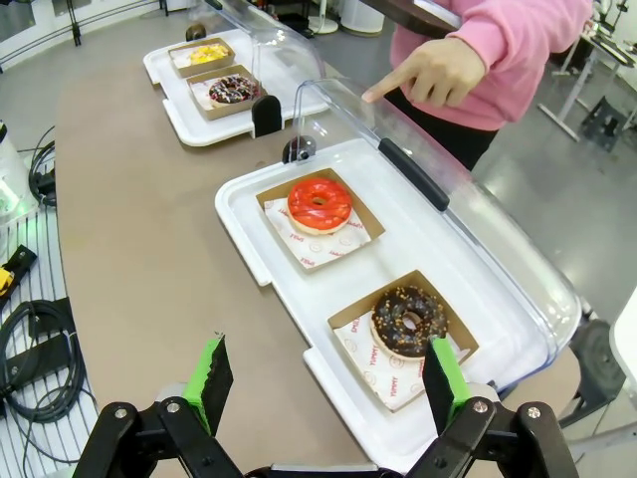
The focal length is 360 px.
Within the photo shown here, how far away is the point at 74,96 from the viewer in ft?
2.277

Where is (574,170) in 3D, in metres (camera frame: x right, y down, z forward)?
(1.856, -0.554, 2.116)

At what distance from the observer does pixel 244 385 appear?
38.8cm

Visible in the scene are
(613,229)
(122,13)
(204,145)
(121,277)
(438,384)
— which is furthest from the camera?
(122,13)

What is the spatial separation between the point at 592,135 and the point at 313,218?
3.328m

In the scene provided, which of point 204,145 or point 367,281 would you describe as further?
point 204,145

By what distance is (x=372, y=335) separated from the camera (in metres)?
0.430

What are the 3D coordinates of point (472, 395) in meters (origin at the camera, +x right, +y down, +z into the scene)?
(0.047, 0.046, 0.098)

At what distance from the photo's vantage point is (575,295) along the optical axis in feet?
0.971

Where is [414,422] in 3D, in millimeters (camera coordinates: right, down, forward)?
(107, 197, 362)

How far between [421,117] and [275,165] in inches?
16.44

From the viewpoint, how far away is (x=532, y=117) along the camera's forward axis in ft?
7.966

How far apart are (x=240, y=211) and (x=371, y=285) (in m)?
0.215

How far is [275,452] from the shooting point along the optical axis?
1.140ft

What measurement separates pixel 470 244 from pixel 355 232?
0.775ft

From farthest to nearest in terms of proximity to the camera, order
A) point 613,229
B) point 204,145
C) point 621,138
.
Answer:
1. point 621,138
2. point 613,229
3. point 204,145

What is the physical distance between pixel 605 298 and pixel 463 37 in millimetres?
1996

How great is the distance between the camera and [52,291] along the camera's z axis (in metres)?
0.570

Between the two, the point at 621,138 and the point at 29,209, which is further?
the point at 621,138

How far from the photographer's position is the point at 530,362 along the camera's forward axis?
0.405 metres

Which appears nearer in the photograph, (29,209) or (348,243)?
(348,243)

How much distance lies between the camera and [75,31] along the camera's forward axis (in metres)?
2.589

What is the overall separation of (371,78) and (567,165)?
1579 millimetres
